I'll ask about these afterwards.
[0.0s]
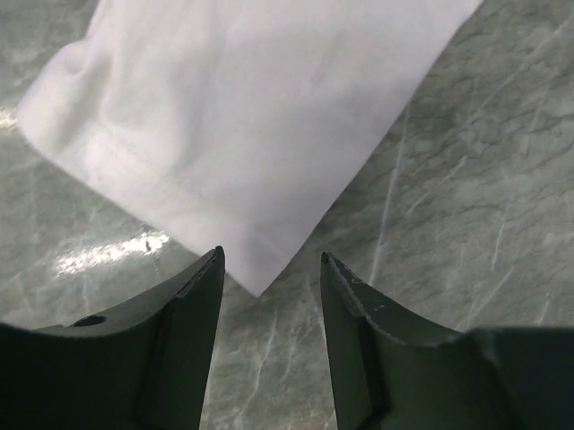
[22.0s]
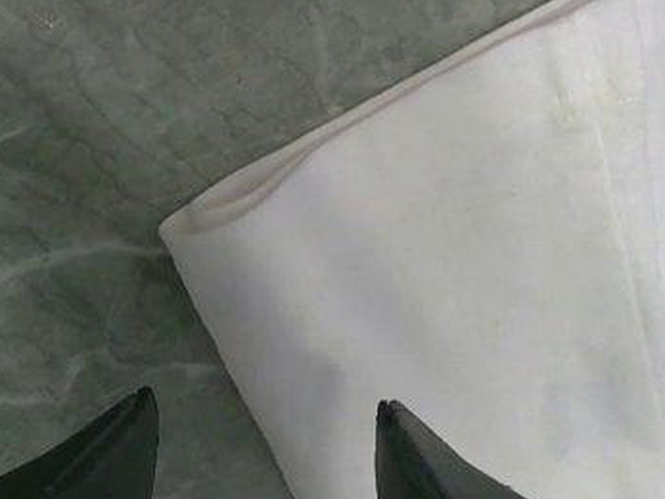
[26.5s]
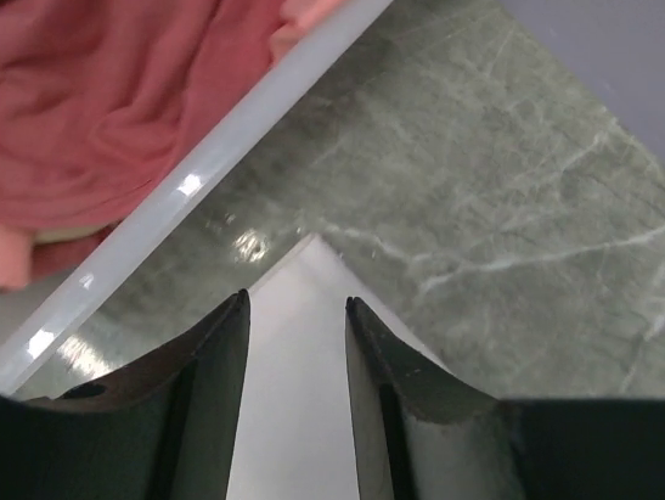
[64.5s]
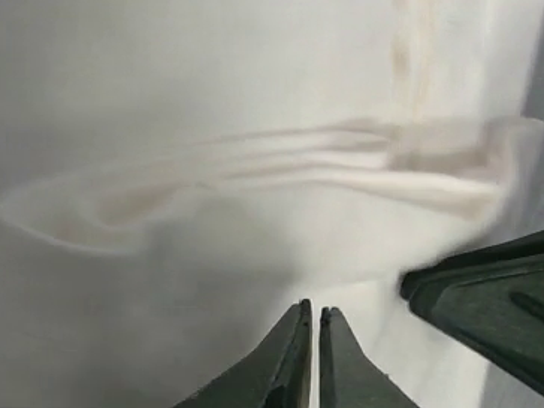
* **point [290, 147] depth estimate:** 17 centimeters
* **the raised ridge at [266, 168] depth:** 17 centimeters
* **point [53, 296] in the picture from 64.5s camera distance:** 13 centimeters
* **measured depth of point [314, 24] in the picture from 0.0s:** 16 centimeters
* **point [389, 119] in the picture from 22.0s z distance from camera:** 18 centimeters
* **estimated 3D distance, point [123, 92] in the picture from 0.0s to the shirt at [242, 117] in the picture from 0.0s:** 5 centimeters
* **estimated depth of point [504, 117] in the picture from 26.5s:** 29 centimeters
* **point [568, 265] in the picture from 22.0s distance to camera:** 22 centimeters
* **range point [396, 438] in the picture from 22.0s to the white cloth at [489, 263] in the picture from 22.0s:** 9 centimeters
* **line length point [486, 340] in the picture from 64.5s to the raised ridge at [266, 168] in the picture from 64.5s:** 10 centimeters
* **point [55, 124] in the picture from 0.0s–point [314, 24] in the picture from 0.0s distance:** 12 centimeters
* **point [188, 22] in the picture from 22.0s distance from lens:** 16 centimeters
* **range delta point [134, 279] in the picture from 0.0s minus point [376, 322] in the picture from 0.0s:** 11 centimeters
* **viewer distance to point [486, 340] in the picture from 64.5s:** 19 centimeters
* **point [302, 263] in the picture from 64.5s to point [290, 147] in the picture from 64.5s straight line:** 4 centimeters
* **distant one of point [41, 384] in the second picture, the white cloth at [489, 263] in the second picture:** the white cloth at [489, 263] in the second picture
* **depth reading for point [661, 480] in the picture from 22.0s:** 26 centimeters
